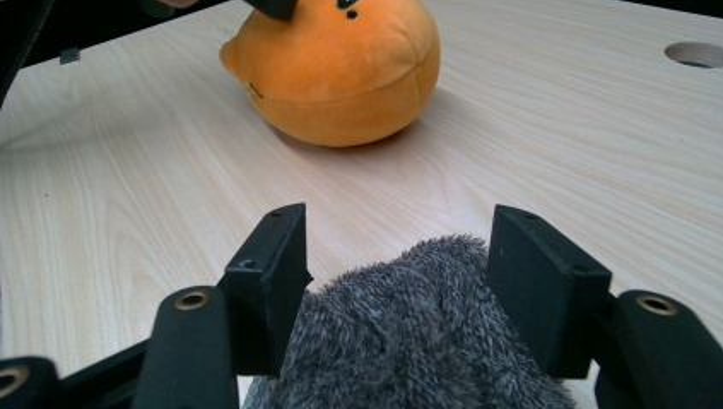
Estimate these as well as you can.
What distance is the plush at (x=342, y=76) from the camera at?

21.6 centimeters

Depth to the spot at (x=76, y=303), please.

20.4 centimeters

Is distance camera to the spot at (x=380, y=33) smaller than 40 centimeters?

yep

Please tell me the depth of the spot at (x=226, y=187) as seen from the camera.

25.8 centimeters

